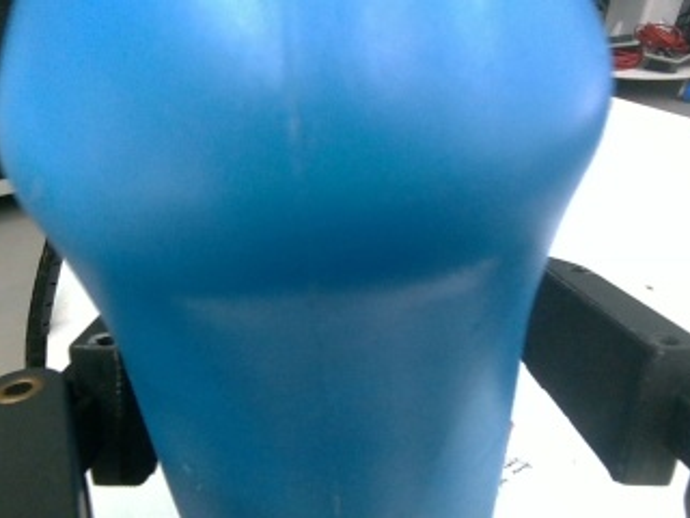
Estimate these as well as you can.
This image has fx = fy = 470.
spatial distance the bottle located at (302, 162) to the spot at pixel (563, 281) (cm) = 6.8
range the spot at pixel (688, 367) to the spot at pixel (682, 402) (cm) = 0.5
camera depth of the bottle located at (302, 162) (cm) = 3.7
range to the spot at pixel (477, 406) (cm) = 6.2
